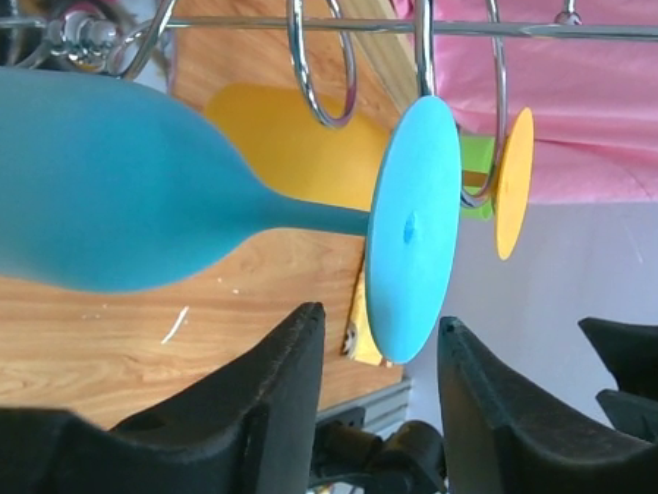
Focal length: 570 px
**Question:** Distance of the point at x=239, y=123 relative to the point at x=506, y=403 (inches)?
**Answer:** 10.0 in

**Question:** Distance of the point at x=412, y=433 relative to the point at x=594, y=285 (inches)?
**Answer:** 16.0 in

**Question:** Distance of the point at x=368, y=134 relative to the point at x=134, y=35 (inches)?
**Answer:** 5.0 in

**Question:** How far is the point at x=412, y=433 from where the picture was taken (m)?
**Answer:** 0.639 m

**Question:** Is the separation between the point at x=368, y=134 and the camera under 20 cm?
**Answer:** no

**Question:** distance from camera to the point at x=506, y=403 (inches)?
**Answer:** 3.2 in

